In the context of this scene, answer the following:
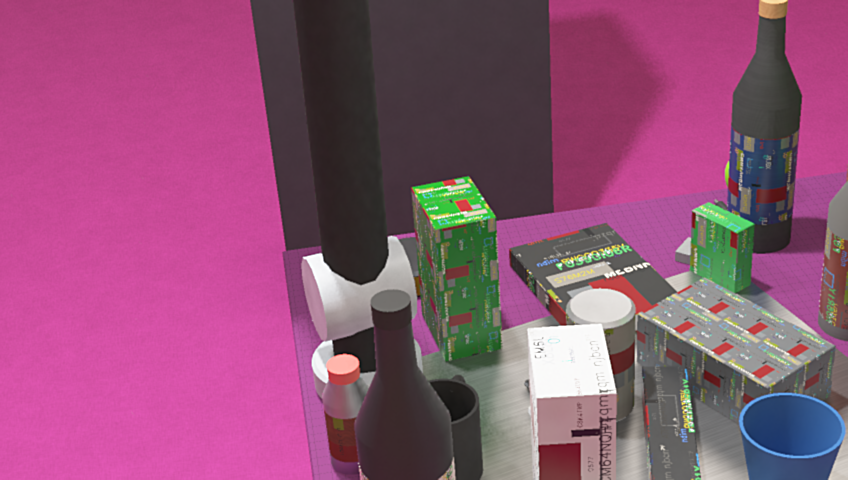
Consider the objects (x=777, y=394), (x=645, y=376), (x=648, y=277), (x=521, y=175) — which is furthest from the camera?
(x=521, y=175)

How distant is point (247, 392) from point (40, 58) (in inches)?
79.60

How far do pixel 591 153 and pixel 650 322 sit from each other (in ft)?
7.136

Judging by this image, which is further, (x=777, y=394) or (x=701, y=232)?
(x=701, y=232)

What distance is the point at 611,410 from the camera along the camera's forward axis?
110.9 centimetres

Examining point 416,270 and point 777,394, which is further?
point 416,270

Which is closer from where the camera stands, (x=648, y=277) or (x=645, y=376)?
(x=645, y=376)

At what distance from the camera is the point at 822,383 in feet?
4.353

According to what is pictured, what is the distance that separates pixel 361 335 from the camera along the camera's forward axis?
1352mm

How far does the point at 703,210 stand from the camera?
1.515 meters

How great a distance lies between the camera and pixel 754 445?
1179 millimetres

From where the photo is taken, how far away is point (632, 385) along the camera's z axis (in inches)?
52.21

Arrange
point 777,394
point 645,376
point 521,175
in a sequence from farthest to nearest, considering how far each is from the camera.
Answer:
point 521,175
point 645,376
point 777,394

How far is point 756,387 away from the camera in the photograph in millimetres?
1278

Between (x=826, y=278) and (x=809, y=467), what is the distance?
30.4 cm

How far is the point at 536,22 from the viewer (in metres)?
2.716

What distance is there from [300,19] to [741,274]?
2.003 ft

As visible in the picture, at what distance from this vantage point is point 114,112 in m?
3.940

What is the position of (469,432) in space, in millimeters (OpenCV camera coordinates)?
(42, 176, 1236)

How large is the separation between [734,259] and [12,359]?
6.159 feet

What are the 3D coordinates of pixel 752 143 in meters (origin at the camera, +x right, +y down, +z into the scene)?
(0.368, -0.108, 1.515)

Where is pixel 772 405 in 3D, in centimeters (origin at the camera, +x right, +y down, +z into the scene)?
(31.8, 15.1, 123.7)

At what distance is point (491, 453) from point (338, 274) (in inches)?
8.97
